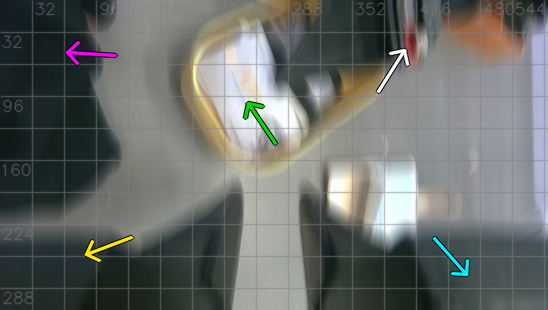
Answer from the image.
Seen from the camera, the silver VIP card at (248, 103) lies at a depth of 0.19 meters.
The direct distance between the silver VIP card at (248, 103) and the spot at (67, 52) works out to 0.10 meters.
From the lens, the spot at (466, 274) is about 0.03 meters away.
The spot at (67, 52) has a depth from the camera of 0.14 meters.
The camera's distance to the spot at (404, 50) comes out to 0.17 meters.
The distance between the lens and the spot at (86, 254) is 0.03 meters.
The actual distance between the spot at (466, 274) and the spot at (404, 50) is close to 0.17 meters.
